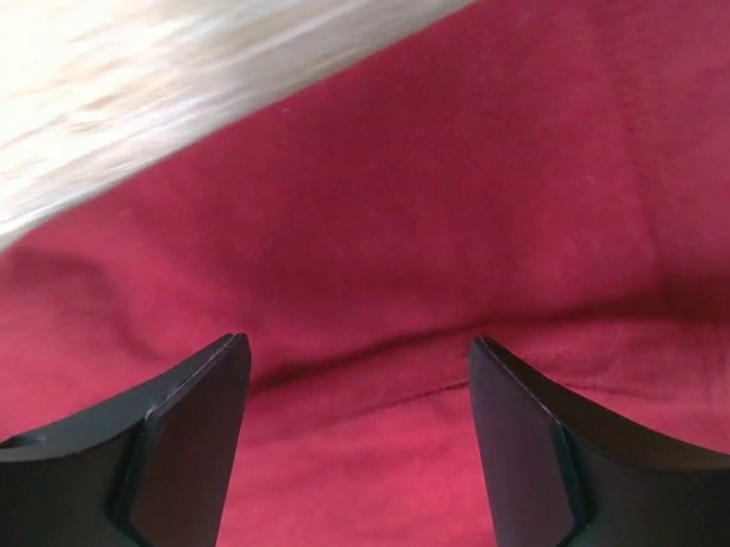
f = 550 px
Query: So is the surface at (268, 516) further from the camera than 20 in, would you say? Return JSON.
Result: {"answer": false}
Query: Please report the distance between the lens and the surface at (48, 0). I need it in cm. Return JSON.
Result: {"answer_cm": 13.9}
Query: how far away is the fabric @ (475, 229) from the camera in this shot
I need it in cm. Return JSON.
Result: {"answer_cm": 14.8}
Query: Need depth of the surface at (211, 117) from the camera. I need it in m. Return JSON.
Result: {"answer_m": 0.146}
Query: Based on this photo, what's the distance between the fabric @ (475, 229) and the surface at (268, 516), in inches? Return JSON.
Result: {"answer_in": 5.7}
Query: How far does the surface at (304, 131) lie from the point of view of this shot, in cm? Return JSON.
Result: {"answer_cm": 14.3}
